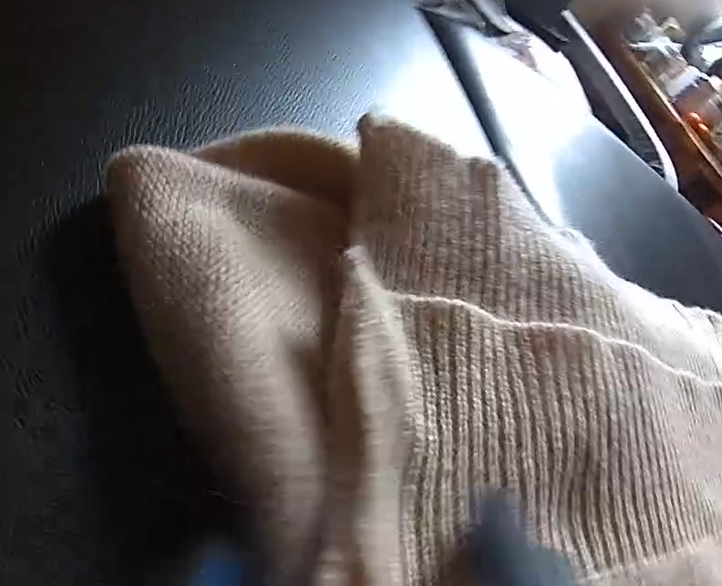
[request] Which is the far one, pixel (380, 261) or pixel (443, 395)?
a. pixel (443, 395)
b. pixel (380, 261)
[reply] b. pixel (380, 261)
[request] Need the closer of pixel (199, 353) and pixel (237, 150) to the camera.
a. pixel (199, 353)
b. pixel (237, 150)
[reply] a. pixel (199, 353)
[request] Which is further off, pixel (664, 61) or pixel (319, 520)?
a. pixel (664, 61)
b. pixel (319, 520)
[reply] a. pixel (664, 61)
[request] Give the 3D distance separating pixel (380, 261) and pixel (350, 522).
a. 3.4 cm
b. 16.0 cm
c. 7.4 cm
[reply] c. 7.4 cm
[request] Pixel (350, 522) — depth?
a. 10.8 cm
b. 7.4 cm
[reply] a. 10.8 cm
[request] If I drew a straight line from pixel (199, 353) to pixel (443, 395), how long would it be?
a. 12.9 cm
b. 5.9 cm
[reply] b. 5.9 cm
